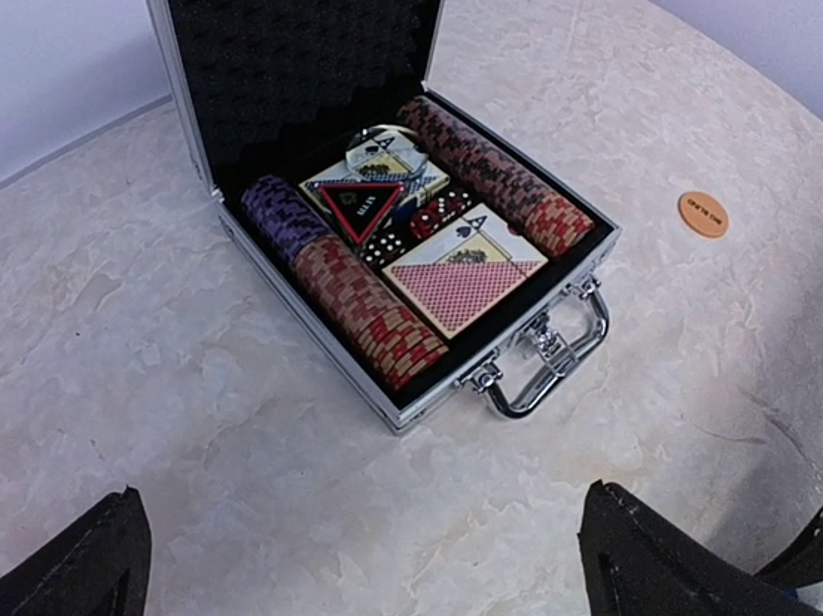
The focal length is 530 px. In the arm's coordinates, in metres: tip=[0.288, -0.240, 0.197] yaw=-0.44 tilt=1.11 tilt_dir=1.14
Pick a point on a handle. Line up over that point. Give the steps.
Handle: pixel (560, 356)
Where the gripper would land: (374, 577)
Error right in the picture ≈ 0.117 m
Error up in the picture ≈ 0.118 m
Picture right, in the arm's axes = (cos(yaw), sin(yaw)) = (cos(-0.44), sin(-0.44)) = (0.905, -0.426)
Picture up, in the arm's axes = (-sin(yaw), cos(yaw)) = (0.426, 0.905)
Move = error right × picture right + error up × picture up = 0.117 × (0.905, -0.426) + 0.118 × (0.426, 0.905) = (0.156, 0.057) m
Goal = tip + move = (0.288, -0.240) + (0.156, 0.057) = (0.444, -0.183) m
Distance to move = √(0.156² + 0.057²) = 0.166 m
Already lined up (within 0.02 m)? 0.166 ≥ 0.02, so no
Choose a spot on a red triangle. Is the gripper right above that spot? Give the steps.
Red triangle: pixel (359, 204)
Where the gripper would land: (374, 577)
Error right in the picture ≈ -0.002 m
Error up in the picture ≈ 0.228 m
Picture right, in the arm's axes = (cos(yaw), sin(yaw)) = (cos(-0.44), sin(-0.44)) = (0.905, -0.426)
Picture up, in the arm's axes = (-sin(yaw), cos(yaw)) = (0.426, 0.905)
Move = error right × picture right + error up × picture up = -0.002 × (0.905, -0.426) + 0.228 × (0.426, 0.905) = (0.095, 0.207) m
Goal = tip + move = (0.288, -0.240) + (0.095, 0.207) = (0.383, -0.033) m
Distance to move = √(0.095² + 0.207²) = 0.228 m
Lined up (within 0.02 m)? 0.228 ≥ 0.02, so no
